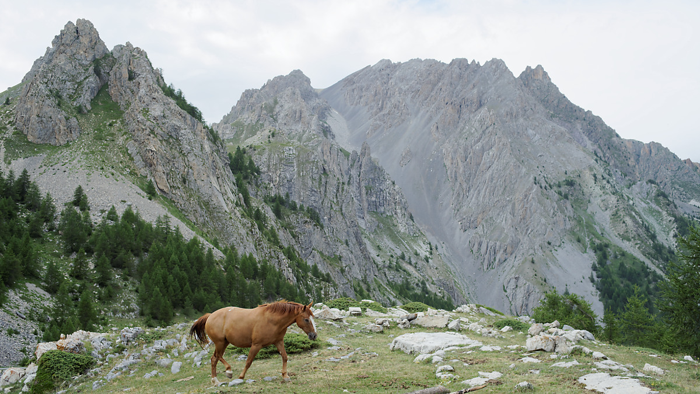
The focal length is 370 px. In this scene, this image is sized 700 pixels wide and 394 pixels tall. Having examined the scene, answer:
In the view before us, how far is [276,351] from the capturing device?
21.1 metres

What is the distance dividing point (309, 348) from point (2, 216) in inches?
1985

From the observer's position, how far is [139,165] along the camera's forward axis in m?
74.3

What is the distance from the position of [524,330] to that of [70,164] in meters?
77.1

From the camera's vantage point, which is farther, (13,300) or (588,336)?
(13,300)

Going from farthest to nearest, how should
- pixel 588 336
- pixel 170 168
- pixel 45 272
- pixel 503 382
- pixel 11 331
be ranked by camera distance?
1. pixel 170 168
2. pixel 45 272
3. pixel 11 331
4. pixel 588 336
5. pixel 503 382

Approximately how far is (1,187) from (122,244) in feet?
74.4

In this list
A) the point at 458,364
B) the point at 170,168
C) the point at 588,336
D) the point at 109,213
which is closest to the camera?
the point at 458,364

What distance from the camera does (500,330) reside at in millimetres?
30031

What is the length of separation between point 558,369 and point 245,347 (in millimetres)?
12547

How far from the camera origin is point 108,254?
47812mm

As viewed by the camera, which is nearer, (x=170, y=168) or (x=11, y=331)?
(x=11, y=331)

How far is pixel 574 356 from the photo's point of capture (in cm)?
1744

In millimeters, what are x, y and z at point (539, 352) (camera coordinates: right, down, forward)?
(9691, 7944, 19141)

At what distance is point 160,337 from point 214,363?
1146 cm

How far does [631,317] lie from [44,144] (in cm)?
10402

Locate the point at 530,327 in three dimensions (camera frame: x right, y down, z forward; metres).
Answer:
(14.12, 10.17, 29.23)

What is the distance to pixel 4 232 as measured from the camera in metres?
44.9

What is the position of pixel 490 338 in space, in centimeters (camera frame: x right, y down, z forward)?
(982, 992, 2617)

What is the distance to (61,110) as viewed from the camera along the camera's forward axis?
79438 mm

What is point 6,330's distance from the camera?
30.8 meters

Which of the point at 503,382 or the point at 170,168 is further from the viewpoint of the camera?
the point at 170,168

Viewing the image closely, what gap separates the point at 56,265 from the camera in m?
42.7
